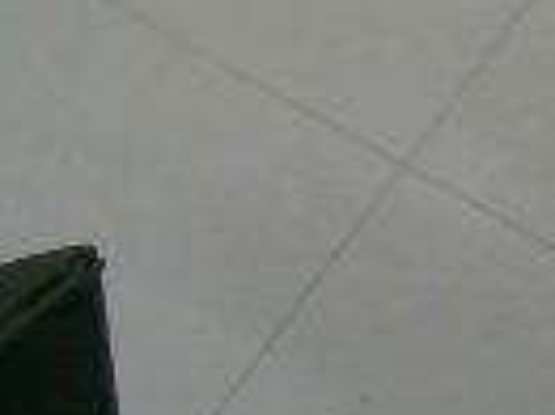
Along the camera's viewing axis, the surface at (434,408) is 17.4 centimeters out.
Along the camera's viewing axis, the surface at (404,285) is 18.7 centimeters out.
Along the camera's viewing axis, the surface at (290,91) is 21.6 centimeters out.
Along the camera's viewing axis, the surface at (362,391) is 18.0 centimeters out.
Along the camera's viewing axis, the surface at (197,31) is 23.2 centimeters out.
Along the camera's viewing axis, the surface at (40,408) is 8.2 centimeters out.
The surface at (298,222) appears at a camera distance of 20.0 centimeters.
